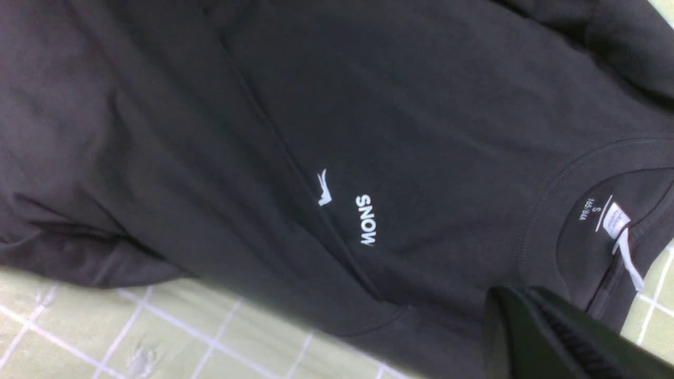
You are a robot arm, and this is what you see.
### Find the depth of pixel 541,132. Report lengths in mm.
338

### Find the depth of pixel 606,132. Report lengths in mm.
343

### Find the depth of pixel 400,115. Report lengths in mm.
328

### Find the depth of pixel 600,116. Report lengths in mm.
345

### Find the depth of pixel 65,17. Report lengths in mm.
311

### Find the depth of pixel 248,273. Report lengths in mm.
290

